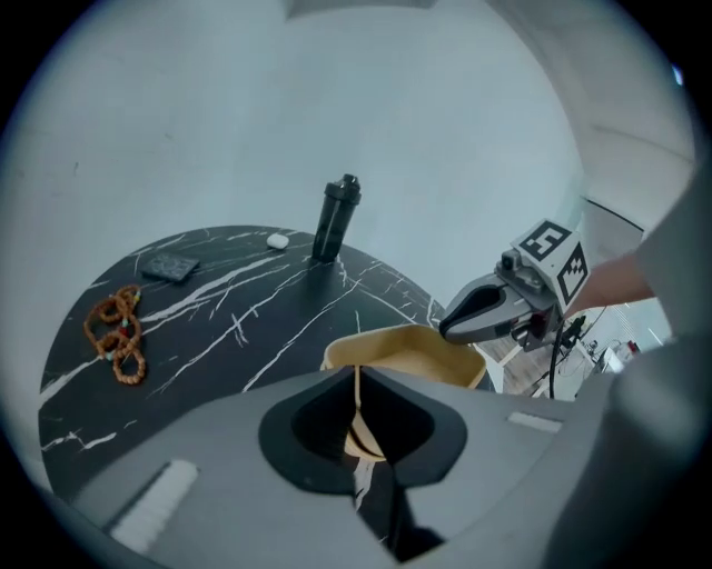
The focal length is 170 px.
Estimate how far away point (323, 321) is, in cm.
26.3
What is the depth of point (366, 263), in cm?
51.7
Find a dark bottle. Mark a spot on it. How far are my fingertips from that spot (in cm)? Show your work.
Where the fingertips would meet: at (365, 360), depth ≈ 11.0 cm
Dark bottle: at (342, 196), depth ≈ 34.4 cm
Ahead = object depth - fingertip depth = 34.4 - 11.0 = 23.4 cm
Right of the fingertips ≈ -3.4 cm
Down from the fingertips ≈ -24.6 cm
Distance = √(ahead² + right² + down²) = √(23.4² + (-3.4)² + (-24.6)²) = 34.1 cm
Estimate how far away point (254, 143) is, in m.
0.505
